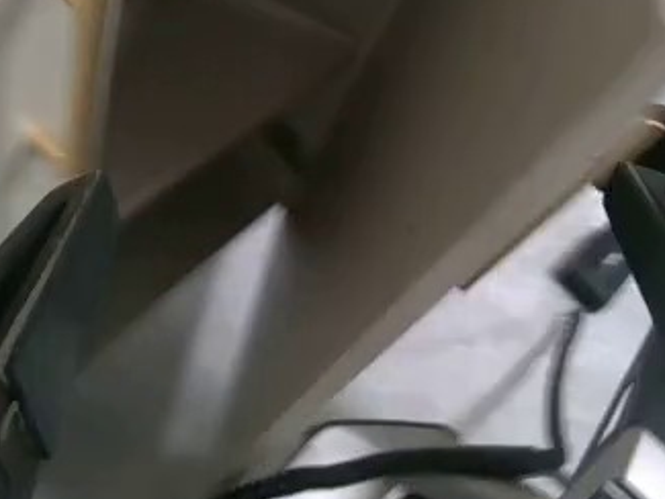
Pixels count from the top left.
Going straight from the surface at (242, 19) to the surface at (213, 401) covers 47.8 cm.
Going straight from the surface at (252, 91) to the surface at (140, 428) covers 44.8 cm.
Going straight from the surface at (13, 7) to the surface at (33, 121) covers 6.7 cm.
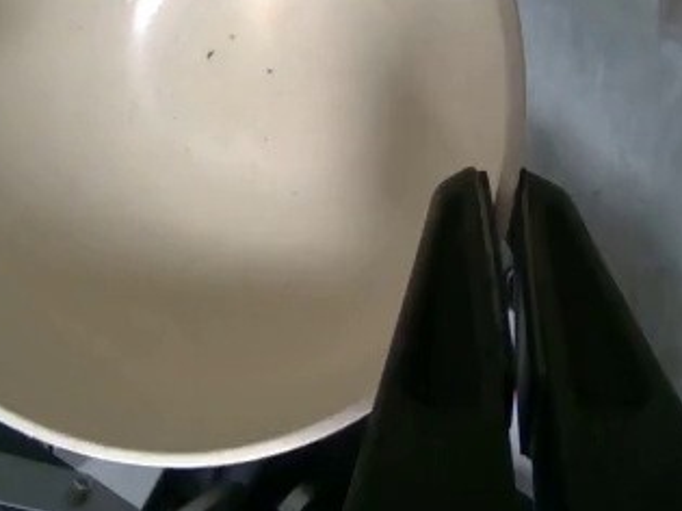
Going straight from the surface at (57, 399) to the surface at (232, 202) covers 6.3 cm.
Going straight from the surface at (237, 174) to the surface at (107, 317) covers 4.8 cm.
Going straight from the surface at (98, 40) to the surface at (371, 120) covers 8.0 cm.
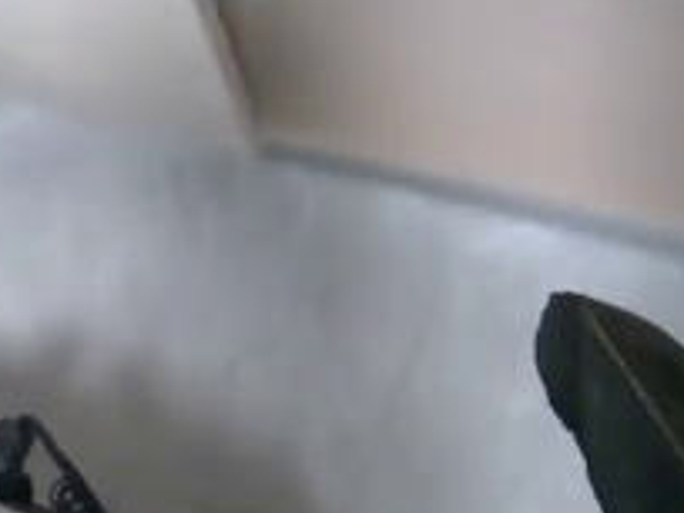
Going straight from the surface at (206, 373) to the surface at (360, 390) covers 11.4 cm.
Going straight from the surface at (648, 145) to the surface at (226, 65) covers 24.7 cm.
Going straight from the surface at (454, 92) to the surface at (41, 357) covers 36.5 cm.
